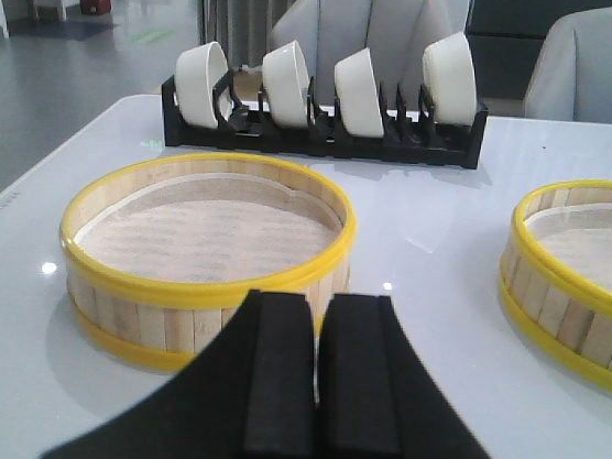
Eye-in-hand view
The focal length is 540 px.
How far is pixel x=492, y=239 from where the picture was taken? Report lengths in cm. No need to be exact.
54
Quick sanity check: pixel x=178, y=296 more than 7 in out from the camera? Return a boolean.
true
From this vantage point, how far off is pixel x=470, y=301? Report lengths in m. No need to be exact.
0.45
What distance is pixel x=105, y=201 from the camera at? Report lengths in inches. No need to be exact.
18
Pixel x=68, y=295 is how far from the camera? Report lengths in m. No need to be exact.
0.43
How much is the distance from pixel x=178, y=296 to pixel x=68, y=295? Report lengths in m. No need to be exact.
0.15
